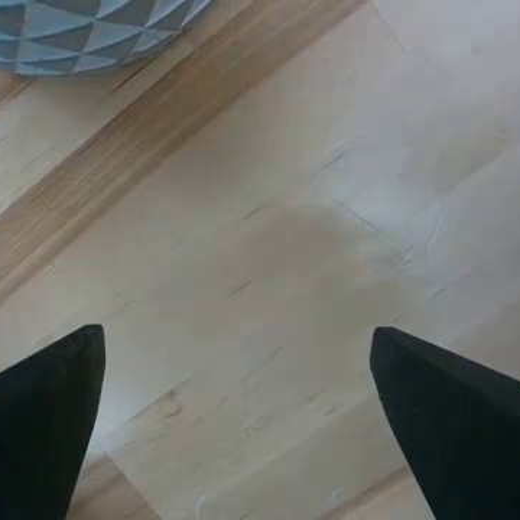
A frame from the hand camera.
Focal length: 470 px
Query: Determine the axial distance between the fingertips and the white faceted pot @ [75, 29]. Use a full sentence.
Result: The fingertips would come level with the white faceted pot after a forward move of 2.6 cm.
Query: sideways and vertical correction to aim the gripper at the white faceted pot? Use a full sentence.
Result: Before approaching the white faceted pot, the arm must first move 3.9 cm left and 7.0 cm up.
